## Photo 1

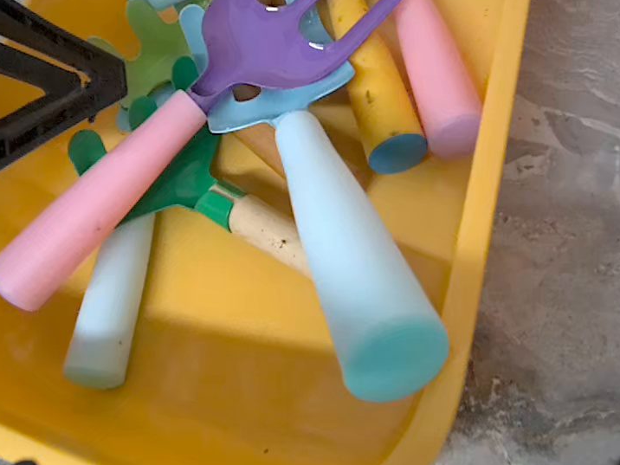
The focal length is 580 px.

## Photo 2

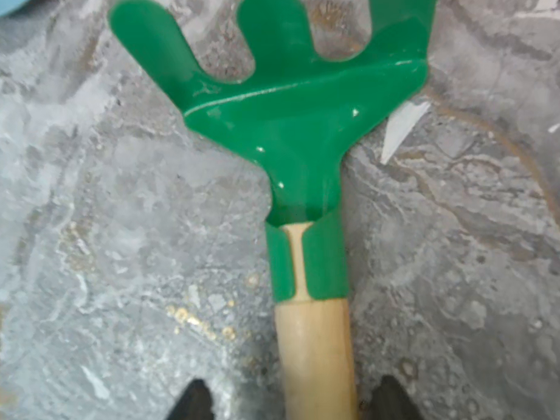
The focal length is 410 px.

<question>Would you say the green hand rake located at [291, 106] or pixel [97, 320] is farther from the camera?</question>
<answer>pixel [97, 320]</answer>
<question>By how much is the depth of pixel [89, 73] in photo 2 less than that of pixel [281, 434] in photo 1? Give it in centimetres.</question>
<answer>8.7 cm</answer>
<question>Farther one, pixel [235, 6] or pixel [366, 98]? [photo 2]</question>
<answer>pixel [235, 6]</answer>
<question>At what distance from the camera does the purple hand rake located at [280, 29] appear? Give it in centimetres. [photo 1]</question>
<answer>24.0 cm</answer>
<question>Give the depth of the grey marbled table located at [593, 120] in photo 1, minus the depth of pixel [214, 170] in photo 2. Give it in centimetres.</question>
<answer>10.1 cm</answer>
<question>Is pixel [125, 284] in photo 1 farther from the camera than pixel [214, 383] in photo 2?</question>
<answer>yep</answer>
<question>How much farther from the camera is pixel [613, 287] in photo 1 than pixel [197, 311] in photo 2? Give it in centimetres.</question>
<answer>8.0 cm</answer>
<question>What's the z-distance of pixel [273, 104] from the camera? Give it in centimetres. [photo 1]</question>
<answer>23.6 cm</answer>
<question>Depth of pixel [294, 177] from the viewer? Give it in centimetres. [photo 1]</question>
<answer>19.6 cm</answer>
